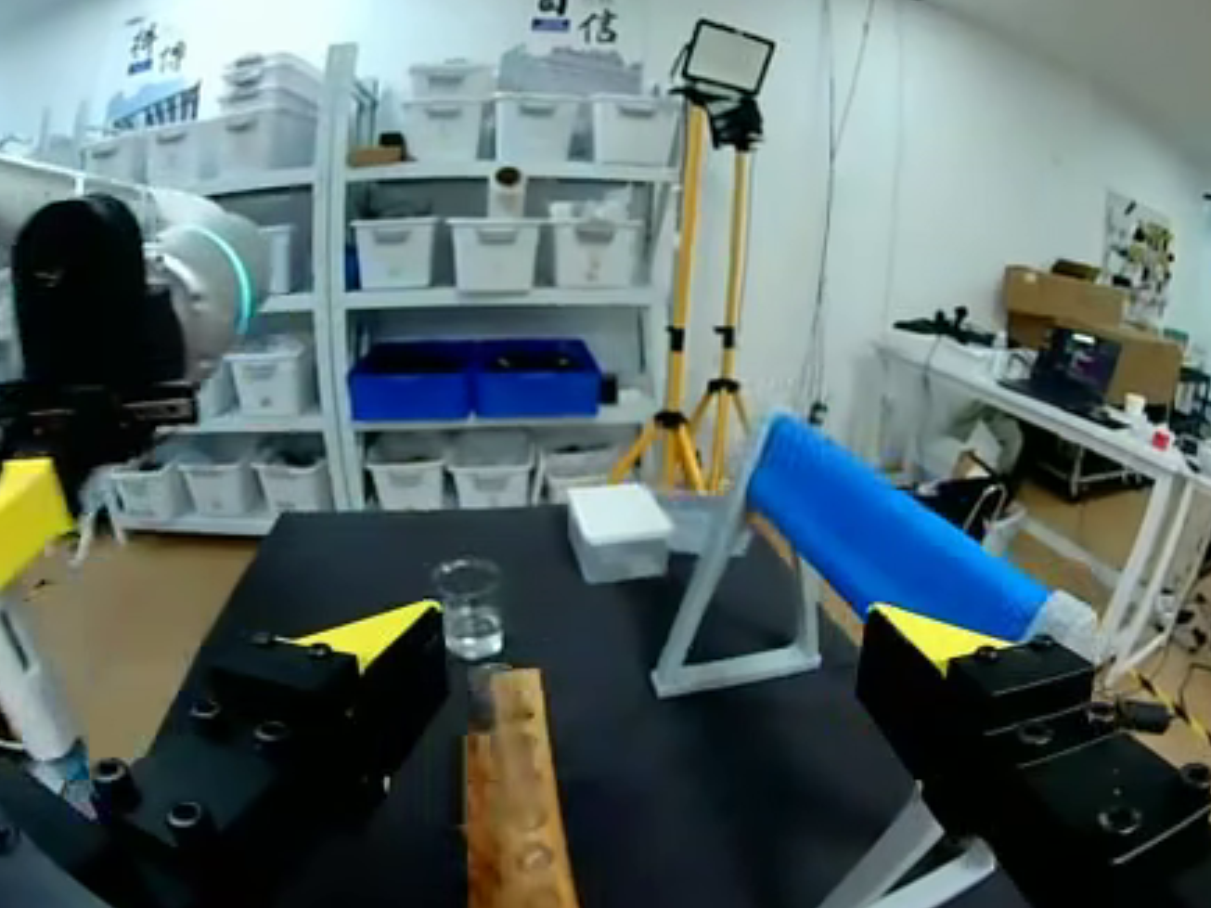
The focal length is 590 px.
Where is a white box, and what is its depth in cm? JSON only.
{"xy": [622, 530], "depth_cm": 66.0}
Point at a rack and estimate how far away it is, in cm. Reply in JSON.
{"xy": [521, 848], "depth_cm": 24.8}
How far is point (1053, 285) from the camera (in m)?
2.662
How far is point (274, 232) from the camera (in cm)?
157.3
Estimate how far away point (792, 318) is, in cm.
266.7
